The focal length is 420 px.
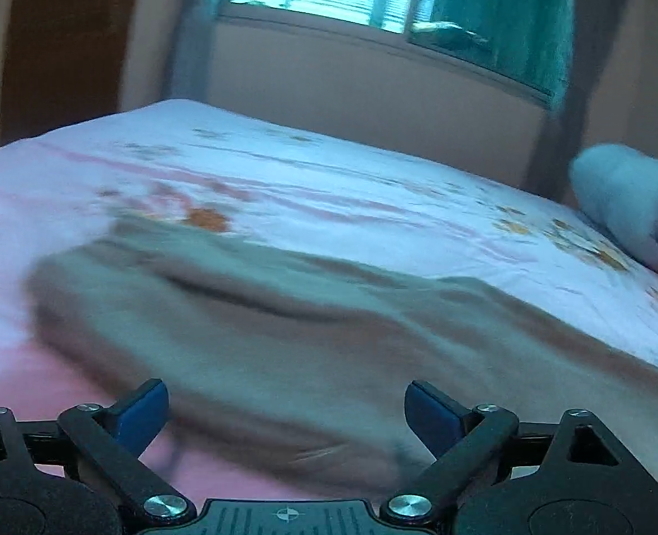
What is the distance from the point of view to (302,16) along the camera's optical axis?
60.11 inches

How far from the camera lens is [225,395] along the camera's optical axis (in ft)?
0.621

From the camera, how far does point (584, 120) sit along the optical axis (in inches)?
62.42

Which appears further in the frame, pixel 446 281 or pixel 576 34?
pixel 576 34

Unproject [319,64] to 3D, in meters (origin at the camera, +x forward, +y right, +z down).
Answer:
(1.599, -0.024, -0.843)

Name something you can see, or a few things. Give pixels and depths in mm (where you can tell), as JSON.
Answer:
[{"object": "rolled grey blanket", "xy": [651, 223]}, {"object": "beige fleece pants", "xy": [288, 340], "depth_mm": 250}]

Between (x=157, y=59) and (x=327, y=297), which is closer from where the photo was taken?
(x=327, y=297)

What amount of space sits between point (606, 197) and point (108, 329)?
4.314 feet

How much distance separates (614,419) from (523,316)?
0.129 metres

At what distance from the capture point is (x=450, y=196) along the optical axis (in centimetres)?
82.8

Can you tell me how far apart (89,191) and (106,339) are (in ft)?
0.981

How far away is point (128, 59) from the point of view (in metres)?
1.546

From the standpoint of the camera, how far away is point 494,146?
1.737 meters

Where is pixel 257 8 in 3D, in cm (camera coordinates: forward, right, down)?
(150.8, -27.6, -110.1)

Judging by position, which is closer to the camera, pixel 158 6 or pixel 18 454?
pixel 18 454

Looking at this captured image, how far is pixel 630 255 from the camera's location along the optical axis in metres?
0.962

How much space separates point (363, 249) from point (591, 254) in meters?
0.605

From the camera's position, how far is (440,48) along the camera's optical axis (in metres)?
1.653
